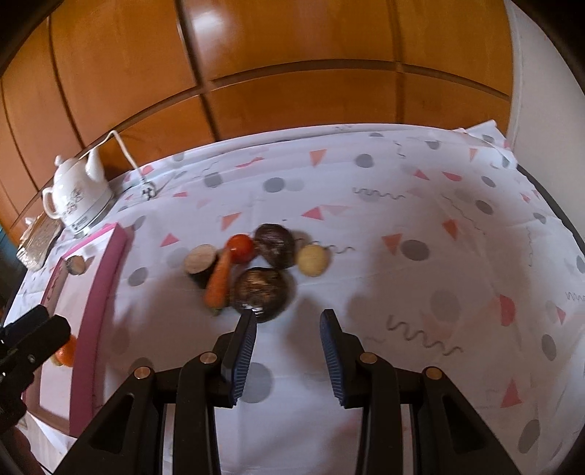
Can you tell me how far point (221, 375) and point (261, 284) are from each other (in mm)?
100

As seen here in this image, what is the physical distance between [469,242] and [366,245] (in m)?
0.13

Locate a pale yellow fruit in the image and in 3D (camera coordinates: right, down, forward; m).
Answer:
(311, 259), at (0.020, 0.004, 0.187)

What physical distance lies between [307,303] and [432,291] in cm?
11.1

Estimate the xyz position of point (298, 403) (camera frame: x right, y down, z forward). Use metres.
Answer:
(0.007, 0.098, 0.125)

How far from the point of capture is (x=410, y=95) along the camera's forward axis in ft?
1.06

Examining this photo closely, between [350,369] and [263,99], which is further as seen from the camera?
[263,99]

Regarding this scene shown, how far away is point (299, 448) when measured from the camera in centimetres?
10.3

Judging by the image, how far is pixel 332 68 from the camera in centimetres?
30.2

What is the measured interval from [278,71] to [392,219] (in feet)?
1.10

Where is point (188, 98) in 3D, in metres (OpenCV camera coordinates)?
(-0.195, -0.309, 0.334)

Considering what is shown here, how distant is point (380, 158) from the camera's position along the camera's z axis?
0.30 metres

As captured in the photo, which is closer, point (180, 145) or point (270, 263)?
point (270, 263)

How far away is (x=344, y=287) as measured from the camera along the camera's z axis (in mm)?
184

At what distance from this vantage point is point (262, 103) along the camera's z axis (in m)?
0.36

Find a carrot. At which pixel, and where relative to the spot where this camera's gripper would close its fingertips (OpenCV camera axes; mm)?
[219, 282], offset (-58, -13, 51)

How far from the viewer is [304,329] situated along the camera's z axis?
0.16 meters

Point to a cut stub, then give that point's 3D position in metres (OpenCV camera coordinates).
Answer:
[200,263], at (-0.078, 0.008, 0.192)

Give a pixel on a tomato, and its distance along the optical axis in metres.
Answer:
(241, 249), 0.206 metres

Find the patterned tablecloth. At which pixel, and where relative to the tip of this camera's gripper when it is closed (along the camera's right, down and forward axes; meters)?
[402, 205], offset (0.138, -0.096, 0.114)

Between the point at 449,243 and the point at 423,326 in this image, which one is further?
the point at 449,243

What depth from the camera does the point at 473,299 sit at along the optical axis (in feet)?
0.48
